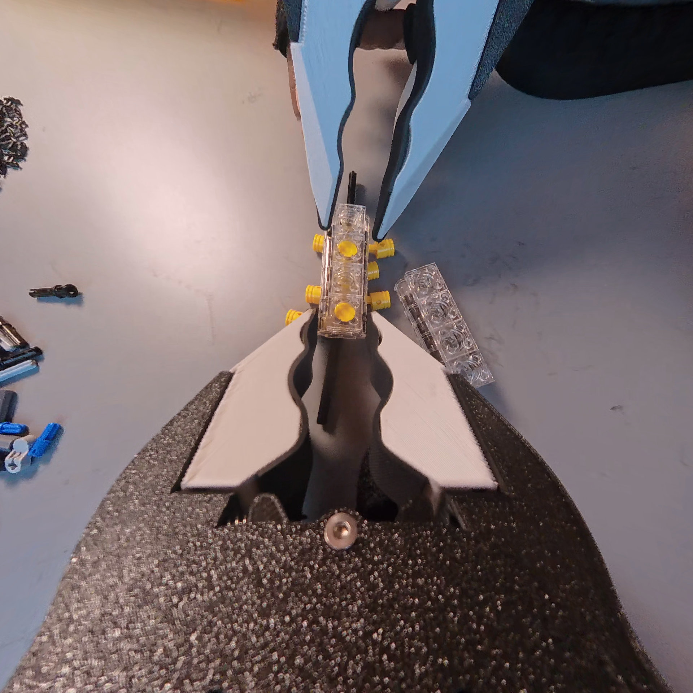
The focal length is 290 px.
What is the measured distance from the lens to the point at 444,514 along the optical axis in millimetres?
64

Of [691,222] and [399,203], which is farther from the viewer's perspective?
[691,222]

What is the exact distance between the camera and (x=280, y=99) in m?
0.204

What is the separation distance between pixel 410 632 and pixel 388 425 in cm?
4.1

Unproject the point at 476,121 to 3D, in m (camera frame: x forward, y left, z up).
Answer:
(0.196, -0.088, 0.152)

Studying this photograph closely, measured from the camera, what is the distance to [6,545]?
0.132m

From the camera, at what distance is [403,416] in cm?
8.0

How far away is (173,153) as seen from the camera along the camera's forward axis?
0.192m

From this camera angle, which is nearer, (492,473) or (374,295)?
(492,473)

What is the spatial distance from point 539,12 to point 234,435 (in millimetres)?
317

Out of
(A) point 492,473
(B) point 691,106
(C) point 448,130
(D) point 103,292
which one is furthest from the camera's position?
(B) point 691,106

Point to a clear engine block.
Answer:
[342,273]

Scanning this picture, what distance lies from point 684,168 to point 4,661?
0.434 meters

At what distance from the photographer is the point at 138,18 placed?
0.228 metres

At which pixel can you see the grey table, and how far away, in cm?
(150, 187), 18.5 cm

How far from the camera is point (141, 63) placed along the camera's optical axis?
0.705ft

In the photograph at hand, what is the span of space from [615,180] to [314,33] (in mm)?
196

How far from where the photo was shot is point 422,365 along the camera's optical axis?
0.100 meters

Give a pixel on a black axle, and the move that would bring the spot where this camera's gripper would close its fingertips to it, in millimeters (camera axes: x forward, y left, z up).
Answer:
(329, 382), offset (-4, 9, -33)

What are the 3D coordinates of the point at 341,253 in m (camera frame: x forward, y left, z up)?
(0.144, 0.002, 0.046)
